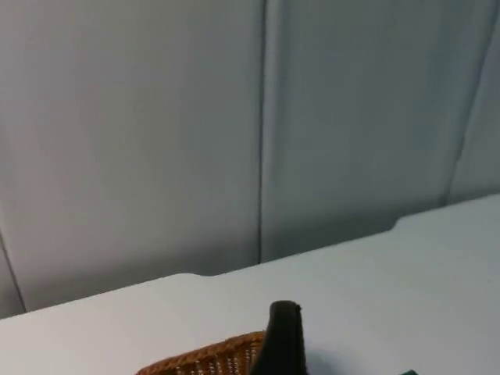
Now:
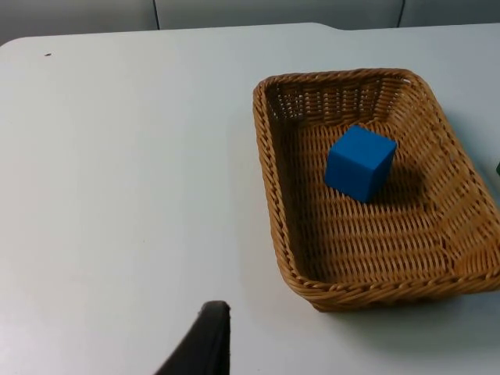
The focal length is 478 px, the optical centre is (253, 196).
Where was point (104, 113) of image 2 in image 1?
out of view
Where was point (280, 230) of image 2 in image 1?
out of view
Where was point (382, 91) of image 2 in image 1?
[253, 354]
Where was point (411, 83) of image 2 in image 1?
hidden
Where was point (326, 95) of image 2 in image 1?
[200, 372]
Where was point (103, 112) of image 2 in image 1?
out of view
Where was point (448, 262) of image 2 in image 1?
out of view
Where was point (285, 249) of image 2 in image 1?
out of view
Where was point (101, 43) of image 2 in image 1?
out of view
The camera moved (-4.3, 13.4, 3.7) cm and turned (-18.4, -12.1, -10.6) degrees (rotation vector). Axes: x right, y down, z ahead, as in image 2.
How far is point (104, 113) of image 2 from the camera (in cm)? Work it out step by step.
Match in image 1: out of view, so can't triangulate
Estimated depth: about 61.8 cm
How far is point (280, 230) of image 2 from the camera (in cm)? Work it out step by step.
Match in image 1: out of view, so can't triangulate
Estimated depth: about 41.3 cm
